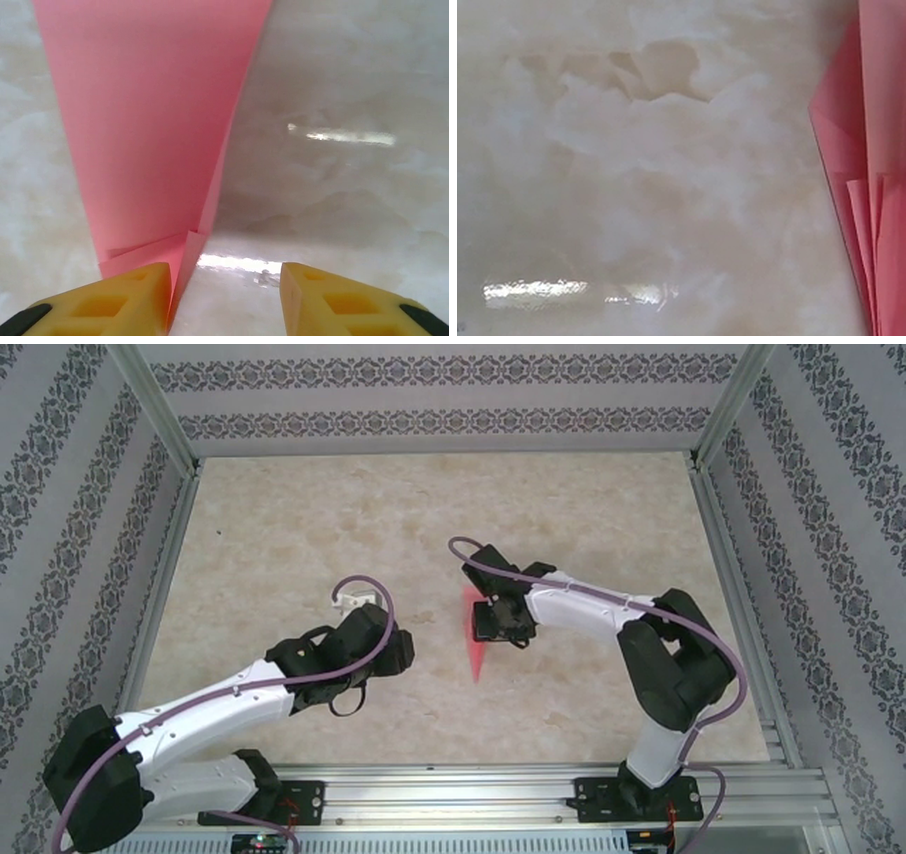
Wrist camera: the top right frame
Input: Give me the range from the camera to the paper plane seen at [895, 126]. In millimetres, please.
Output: ~270 mm
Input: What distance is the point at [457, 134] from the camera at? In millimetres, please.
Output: ~189 mm
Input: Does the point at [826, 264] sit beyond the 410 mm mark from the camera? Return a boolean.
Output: False
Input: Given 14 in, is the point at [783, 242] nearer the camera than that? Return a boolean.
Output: True
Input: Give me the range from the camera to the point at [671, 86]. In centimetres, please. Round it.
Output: ~23 cm
